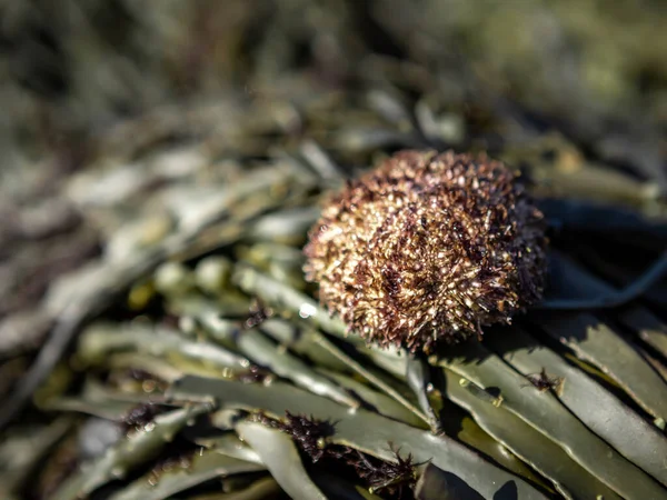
(1) Compute the depth of the spiny urchin shell in camera coordinates.
(A) 19.4 cm (B) 60.5 cm (C) 28.4 cm (D) 41.4 cm
Solution: (A) 19.4 cm
(2) Compute the depth of the spot at pixel (301, 289) in camera coordinates.
(A) 10.3 cm (B) 23.2 cm (C) 15.5 cm
Solution: (B) 23.2 cm
(3) Compute the depth of the spot at pixel (361, 321) in camera coordinates.
(A) 41.4 cm (B) 20.1 cm
Solution: (B) 20.1 cm
(4) Compute the depth of the spot at pixel (186, 260) in camera coordinates.
(A) 25.4 cm (B) 46.4 cm
Solution: (A) 25.4 cm
(5) Compute the depth of the spot at pixel (444, 292) in camera coordinates.
(A) 35.8 cm (B) 10.5 cm (C) 19.4 cm
Solution: (C) 19.4 cm
(6) The spot at pixel (301, 289) is how far from the spiny urchin shell located at (429, 249)?
(A) 8.7 cm (B) 4.7 cm
Solution: (B) 4.7 cm
(7) how far apart the spot at pixel (186, 260) and the spot at pixel (361, 321)
(A) 3.6 cm (B) 28.0 cm (C) 14.2 cm (D) 7.2 cm
Solution: (D) 7.2 cm
